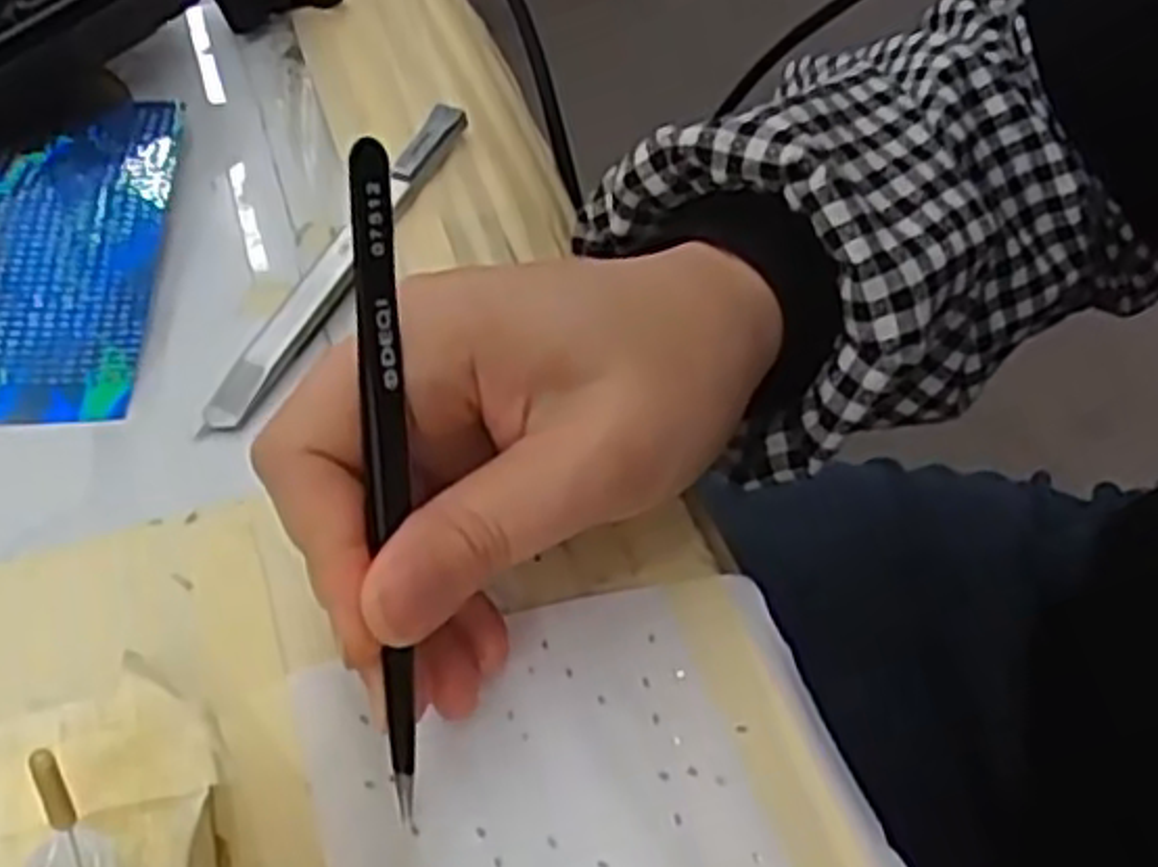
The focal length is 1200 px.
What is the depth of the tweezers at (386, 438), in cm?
23.5
